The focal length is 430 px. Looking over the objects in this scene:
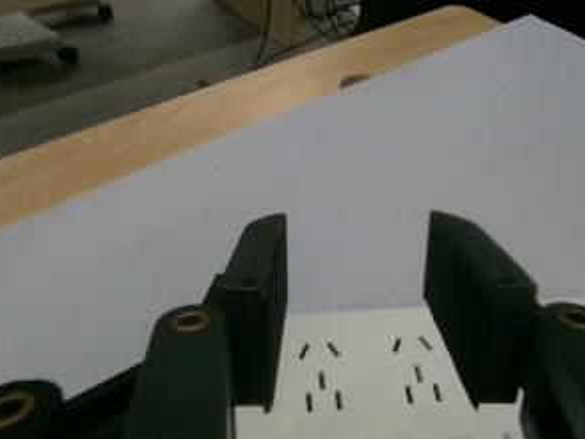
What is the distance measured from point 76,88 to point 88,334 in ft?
4.711

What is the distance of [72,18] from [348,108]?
1.822 m

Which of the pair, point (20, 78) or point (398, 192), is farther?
point (20, 78)

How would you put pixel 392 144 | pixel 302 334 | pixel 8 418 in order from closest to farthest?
pixel 8 418 → pixel 302 334 → pixel 392 144

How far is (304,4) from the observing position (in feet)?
5.495

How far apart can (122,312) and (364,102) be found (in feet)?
0.834

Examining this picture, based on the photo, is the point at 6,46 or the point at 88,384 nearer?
the point at 88,384

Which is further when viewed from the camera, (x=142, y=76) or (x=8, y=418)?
(x=142, y=76)

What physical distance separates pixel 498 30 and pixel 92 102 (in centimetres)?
127.0

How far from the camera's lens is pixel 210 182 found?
306 mm

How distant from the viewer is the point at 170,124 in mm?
380

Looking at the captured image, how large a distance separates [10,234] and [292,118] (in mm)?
213

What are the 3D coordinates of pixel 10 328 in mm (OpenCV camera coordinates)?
(-147, 57, 232)

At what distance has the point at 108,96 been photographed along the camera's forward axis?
1.419 metres

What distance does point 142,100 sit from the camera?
1405mm

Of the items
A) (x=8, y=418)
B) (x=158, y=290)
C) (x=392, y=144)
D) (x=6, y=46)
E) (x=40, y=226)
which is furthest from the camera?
(x=6, y=46)

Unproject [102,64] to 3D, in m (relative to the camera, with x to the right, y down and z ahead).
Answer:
(-0.660, -0.540, 1.545)

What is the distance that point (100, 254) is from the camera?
0.867 feet

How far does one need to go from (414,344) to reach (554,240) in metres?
0.144

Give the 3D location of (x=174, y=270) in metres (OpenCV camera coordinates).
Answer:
(-0.069, 0.030, 0.258)

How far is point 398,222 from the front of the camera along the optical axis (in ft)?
0.931

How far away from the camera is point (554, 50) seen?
44.4 centimetres

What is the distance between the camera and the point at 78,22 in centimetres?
174.7
